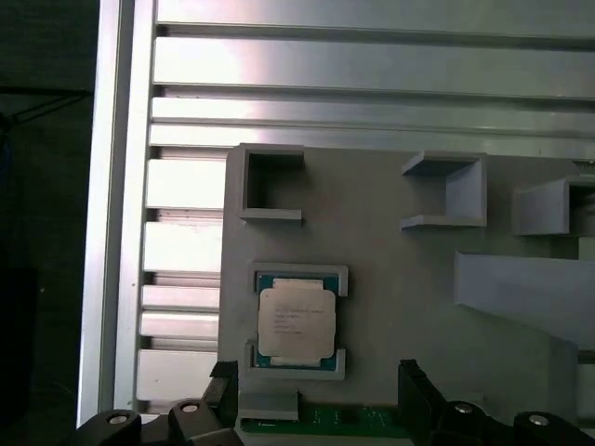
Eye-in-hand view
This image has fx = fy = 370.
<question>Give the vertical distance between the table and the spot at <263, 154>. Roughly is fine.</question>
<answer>It's 42 millimeters up.</answer>
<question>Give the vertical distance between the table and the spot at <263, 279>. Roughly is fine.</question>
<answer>It's 20 millimeters up.</answer>
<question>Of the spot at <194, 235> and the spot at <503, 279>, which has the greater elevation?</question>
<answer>The spot at <503, 279> is higher.</answer>
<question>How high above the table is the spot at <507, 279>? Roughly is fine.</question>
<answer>It's 61 millimeters up.</answer>
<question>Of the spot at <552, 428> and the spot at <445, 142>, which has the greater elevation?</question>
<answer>The spot at <552, 428> is higher.</answer>
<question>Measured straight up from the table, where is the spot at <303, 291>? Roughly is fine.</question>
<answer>It's 22 millimeters up.</answer>
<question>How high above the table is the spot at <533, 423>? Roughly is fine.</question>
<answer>Its height is 131 millimeters.</answer>
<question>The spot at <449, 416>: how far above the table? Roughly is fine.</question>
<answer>Its height is 129 millimeters.</answer>
